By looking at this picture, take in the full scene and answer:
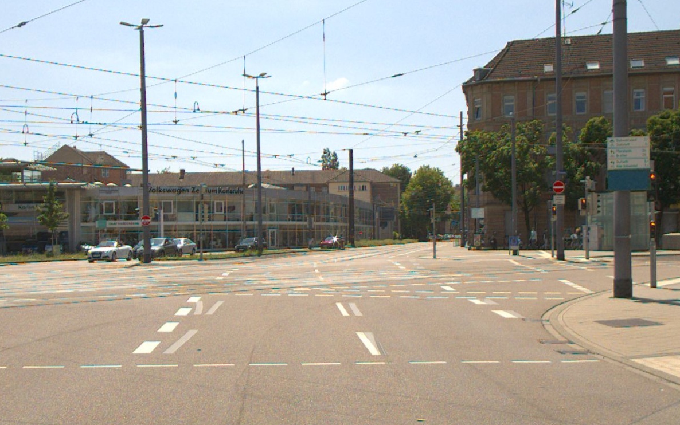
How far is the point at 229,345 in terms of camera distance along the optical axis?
44.6ft

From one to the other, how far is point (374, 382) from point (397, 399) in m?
1.19

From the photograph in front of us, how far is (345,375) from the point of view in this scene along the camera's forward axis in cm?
1069

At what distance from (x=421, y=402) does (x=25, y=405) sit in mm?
3772

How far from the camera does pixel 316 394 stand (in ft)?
30.7

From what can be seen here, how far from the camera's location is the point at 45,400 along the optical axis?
8747 millimetres

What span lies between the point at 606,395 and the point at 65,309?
513 inches

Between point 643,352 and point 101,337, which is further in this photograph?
point 101,337

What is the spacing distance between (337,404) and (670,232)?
68440 mm

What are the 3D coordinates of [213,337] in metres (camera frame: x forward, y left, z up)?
(14.59, 2.02, -1.90)

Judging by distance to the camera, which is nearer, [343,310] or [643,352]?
[643,352]

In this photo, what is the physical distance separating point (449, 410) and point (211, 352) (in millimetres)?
5178

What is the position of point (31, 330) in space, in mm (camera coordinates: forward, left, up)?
(15328, 5238, -1915)

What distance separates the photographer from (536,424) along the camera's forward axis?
7.96 metres

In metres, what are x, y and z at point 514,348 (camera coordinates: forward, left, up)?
(13.76, -2.55, -1.91)

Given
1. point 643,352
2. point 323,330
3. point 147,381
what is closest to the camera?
point 147,381

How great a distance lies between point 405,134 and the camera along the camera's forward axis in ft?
129

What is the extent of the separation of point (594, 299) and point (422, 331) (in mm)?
7825

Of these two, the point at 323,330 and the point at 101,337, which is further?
the point at 323,330

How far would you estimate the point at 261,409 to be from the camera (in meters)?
8.43

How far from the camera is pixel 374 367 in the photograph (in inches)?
452

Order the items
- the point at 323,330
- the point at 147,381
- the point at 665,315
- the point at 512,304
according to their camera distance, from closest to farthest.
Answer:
the point at 147,381 → the point at 323,330 → the point at 665,315 → the point at 512,304

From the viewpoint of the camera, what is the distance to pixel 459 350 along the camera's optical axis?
13359 millimetres
